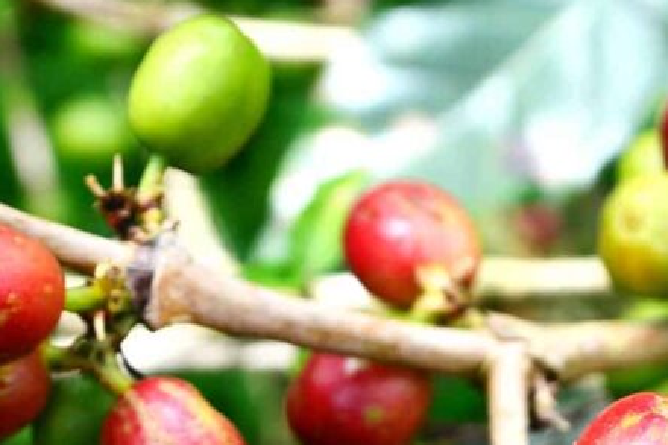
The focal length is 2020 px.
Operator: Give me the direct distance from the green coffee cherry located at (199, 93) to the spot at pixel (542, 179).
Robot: Looks like 3.1 in.
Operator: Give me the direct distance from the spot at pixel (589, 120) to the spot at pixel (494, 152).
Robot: Looks like 0.5 in.
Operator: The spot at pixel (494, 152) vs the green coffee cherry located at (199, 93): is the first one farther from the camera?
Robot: yep
